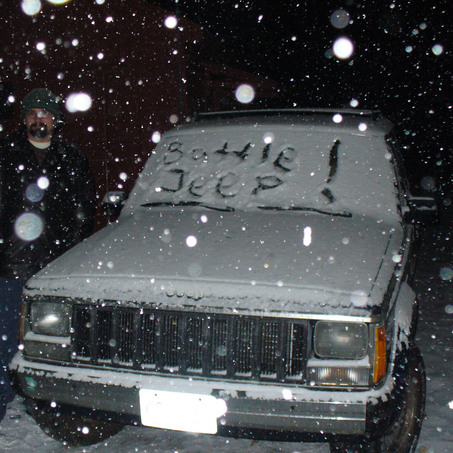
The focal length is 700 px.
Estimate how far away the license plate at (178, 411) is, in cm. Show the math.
Opposite edges: (140, 407), (216, 415)
True span ≈ 29.2 cm
Apparent span = √((216 − 140)² + (415 − 407)²) = 76 px
Depth = focal length × true span / apparent span = 700 × 29.2 / 76 = 268.9 cm
